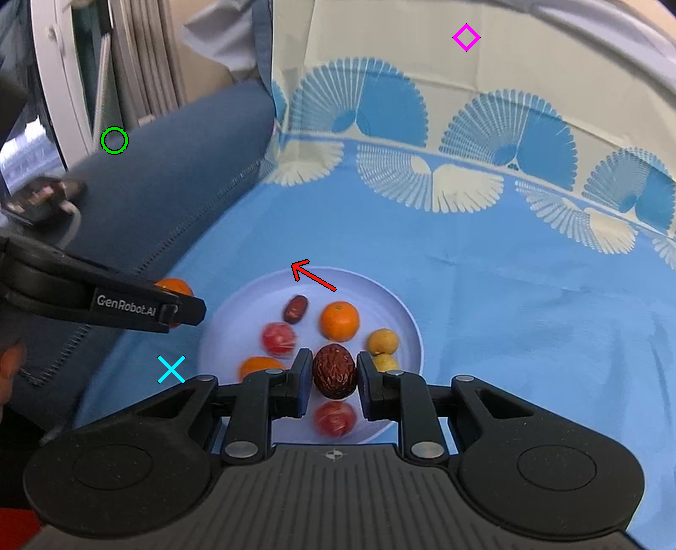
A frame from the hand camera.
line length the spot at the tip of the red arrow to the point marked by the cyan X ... 189 mm
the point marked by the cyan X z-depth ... 278 mm
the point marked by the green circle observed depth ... 355 mm
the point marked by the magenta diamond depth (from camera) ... 393 mm
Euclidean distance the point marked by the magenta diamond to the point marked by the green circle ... 603 mm
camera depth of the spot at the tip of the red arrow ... 385 mm
